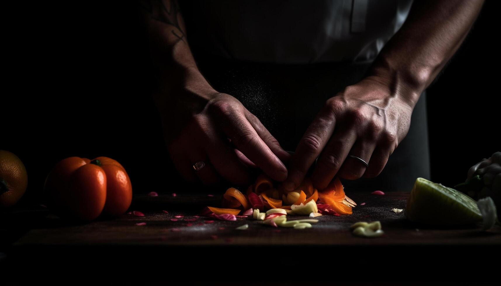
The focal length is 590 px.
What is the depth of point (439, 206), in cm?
60.5
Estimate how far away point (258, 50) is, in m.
0.88
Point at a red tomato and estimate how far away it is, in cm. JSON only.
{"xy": [88, 188], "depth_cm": 63.4}
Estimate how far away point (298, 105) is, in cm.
89.7
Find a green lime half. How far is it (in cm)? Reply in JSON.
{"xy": [440, 205], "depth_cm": 60.5}
